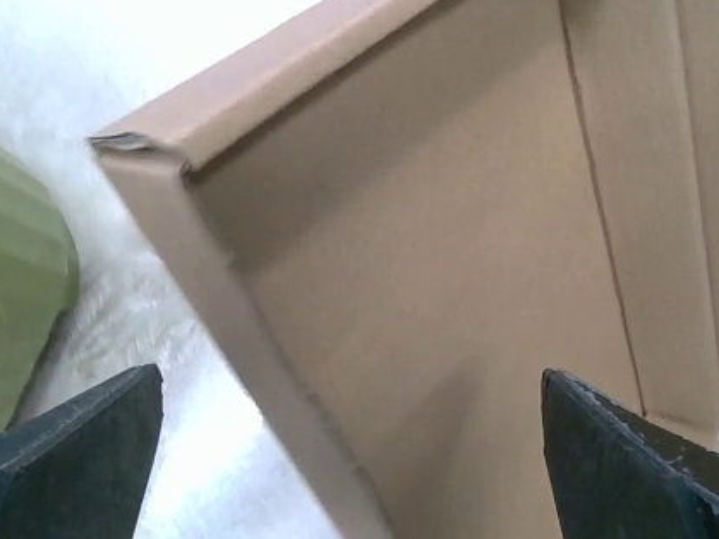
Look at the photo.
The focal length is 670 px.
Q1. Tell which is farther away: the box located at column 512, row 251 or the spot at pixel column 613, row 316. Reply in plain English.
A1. In terms of distance to the camera, between the box located at column 512, row 251 and the spot at pixel column 613, row 316 the larger belongs to the spot at pixel column 613, row 316.

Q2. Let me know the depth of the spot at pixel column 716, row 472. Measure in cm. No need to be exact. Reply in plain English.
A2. In camera coordinates, the spot at pixel column 716, row 472 has a depth of 9 centimetres.

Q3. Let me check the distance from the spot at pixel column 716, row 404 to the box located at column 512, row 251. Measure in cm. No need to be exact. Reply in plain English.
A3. The spot at pixel column 716, row 404 and the box located at column 512, row 251 sit about 11 centimetres from each other.

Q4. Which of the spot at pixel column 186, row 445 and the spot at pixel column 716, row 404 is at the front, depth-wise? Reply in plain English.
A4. In this photo, of the spot at pixel column 186, row 445 and the spot at pixel column 716, row 404, the one closer to the camera is the spot at pixel column 716, row 404.

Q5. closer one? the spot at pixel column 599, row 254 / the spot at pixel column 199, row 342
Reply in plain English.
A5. Out of the spot at pixel column 599, row 254 and the spot at pixel column 199, row 342, closest to the camera is the spot at pixel column 599, row 254.

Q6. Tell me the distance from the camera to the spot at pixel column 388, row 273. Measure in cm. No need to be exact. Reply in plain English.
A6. In this image, the depth of the spot at pixel column 388, row 273 is roughly 15 centimetres.

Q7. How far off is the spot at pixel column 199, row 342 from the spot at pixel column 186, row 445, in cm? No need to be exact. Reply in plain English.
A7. Taking depth into account, the spot at pixel column 186, row 445 and the spot at pixel column 199, row 342 are 5 centimetres apart.

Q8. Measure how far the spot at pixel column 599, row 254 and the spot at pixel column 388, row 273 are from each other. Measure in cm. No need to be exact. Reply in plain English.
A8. The distance from the spot at pixel column 599, row 254 to the spot at pixel column 388, row 273 is 10 centimetres.

